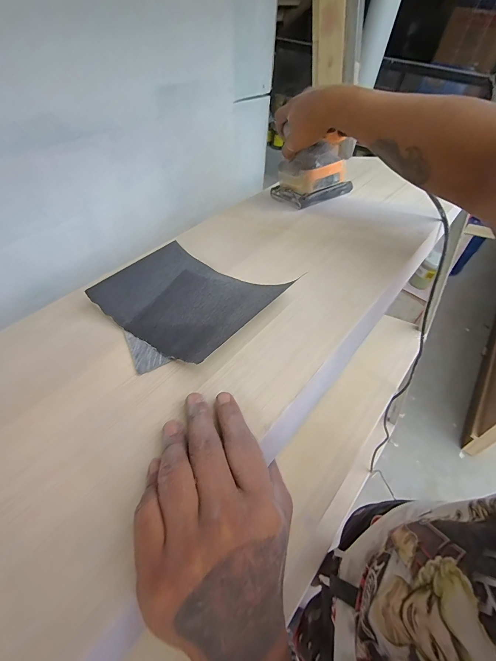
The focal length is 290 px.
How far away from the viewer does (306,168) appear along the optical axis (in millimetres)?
502

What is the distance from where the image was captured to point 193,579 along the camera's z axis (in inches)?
5.71

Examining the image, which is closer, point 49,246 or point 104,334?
point 104,334

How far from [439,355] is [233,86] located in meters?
1.617

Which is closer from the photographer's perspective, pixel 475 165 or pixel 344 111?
pixel 475 165

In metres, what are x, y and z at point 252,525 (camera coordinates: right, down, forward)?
(0.003, 0.105, 0.159)

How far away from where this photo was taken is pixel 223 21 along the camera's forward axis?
1.654 ft

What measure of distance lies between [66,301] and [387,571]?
515 millimetres

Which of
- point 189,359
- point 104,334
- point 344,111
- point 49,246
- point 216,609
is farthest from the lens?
point 49,246

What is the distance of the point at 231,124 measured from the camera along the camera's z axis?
629mm

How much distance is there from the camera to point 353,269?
360mm

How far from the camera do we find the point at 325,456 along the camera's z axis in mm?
630

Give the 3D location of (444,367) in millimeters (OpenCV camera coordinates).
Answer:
(1061, 201, 1596)

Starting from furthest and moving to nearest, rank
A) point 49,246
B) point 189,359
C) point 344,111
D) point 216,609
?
point 49,246 → point 344,111 → point 189,359 → point 216,609

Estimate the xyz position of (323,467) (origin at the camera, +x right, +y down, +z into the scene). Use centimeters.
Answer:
(15.7, 28.8, 61.8)

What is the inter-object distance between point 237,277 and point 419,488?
1394 mm

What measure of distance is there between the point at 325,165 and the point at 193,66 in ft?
0.954

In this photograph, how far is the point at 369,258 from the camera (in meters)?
0.376

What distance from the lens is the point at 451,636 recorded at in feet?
0.758

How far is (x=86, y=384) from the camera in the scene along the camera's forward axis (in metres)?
0.279

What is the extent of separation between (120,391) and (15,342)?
0.168m

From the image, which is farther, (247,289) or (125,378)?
(247,289)

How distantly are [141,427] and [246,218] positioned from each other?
15.99 inches
